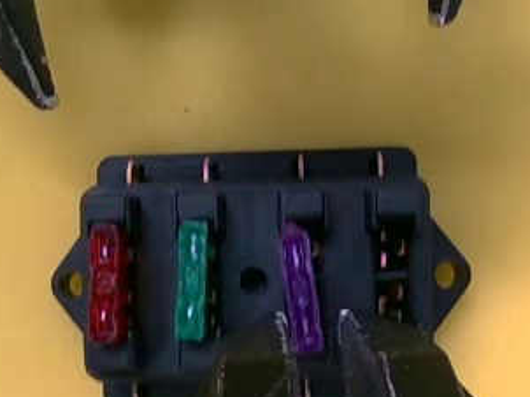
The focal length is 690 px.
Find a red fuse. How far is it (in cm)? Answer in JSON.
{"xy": [107, 311], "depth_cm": 13.3}
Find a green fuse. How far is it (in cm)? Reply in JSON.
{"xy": [193, 246], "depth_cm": 13.3}
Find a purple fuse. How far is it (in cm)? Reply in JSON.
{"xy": [302, 308], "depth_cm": 13.2}
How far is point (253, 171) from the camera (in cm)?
14.3
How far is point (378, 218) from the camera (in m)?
0.131
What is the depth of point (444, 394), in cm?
7.2
